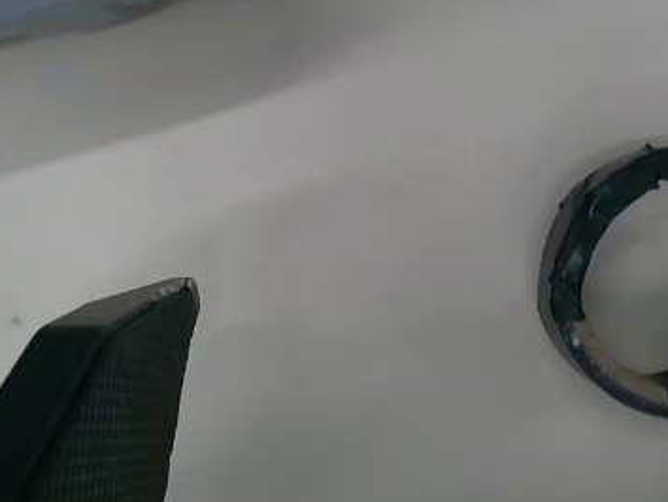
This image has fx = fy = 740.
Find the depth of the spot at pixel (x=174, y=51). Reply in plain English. The spot at pixel (x=174, y=51) sits about 118 millimeters away.
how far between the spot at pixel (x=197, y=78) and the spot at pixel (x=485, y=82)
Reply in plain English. I'd say 47 millimeters.
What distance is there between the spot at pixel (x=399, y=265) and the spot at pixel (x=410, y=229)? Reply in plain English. Looks like 6 millimeters.
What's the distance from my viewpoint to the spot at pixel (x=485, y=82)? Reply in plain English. 120 millimeters or so.
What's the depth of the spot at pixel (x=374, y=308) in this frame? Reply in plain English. The depth is 121 millimeters.
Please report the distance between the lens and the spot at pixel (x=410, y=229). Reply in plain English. About 121 millimeters.
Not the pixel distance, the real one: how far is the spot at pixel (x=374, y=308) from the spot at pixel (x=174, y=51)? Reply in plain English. About 52 millimeters.
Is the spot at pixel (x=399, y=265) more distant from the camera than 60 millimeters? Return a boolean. true
